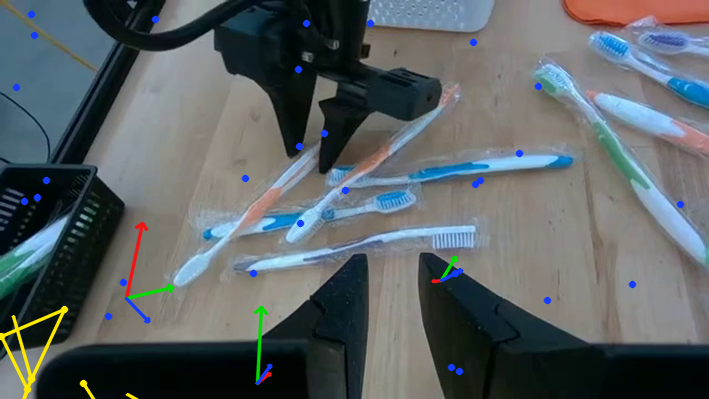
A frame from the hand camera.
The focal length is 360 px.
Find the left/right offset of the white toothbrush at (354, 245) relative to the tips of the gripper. left by 1.3 cm
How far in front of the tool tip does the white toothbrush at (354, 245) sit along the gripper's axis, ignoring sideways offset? 15.0 cm
